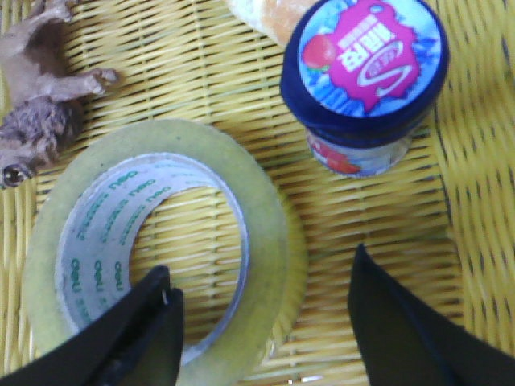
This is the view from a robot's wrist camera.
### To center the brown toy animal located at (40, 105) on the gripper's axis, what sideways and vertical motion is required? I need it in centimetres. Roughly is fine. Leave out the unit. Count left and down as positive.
11, -4

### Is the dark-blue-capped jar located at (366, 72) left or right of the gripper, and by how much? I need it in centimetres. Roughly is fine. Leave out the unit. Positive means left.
-3

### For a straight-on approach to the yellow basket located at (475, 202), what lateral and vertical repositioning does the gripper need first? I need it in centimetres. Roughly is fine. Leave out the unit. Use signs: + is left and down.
-9, -1

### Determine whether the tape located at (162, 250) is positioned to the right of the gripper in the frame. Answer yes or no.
no

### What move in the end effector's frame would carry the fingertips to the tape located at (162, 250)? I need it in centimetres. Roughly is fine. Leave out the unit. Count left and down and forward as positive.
5, 3, 8

